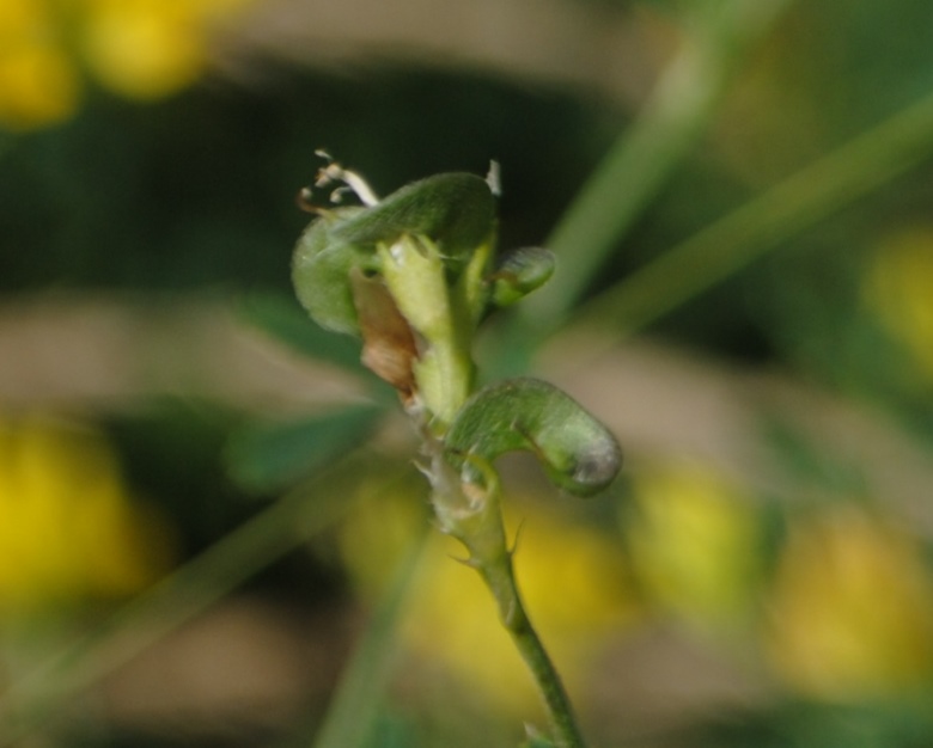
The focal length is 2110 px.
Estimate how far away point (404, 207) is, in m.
0.087
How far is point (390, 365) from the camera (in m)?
0.090
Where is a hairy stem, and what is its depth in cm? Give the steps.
Location: (499, 576)
Edge pixels: (432, 440), (575, 746)
Size in pixels = √((575 − 432)² + (746 − 440)²) = 338 px
True size ≈ 1.4 cm
Depth = focal length × true size / size in pixels = 2110 × 1.4 / 338 = 8.7 cm
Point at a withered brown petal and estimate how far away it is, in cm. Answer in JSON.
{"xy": [384, 333], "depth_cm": 9.1}
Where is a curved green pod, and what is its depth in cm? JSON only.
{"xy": [535, 434], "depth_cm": 8.6}
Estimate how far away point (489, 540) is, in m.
0.086
